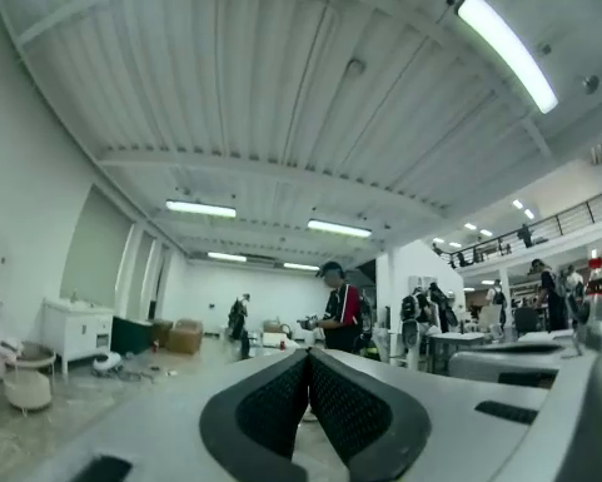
Prompt: How far back from the lens is the point at (314,157)?
Response: 2.22 m

Prompt: How much distance separates the camera from the point at (133,329)?
Response: 2.40 m

Prompt: Looking at this photo, is the point at (308,98) farther from the camera than the point at (309,232)? (yes/no)
Response: No

Prompt: Estimate the distance from the camera to the point at (243,102).
Response: 1.56 m

Prompt: The point at (314,157) is how far from the point at (243,102)?
Response: 1.01 m

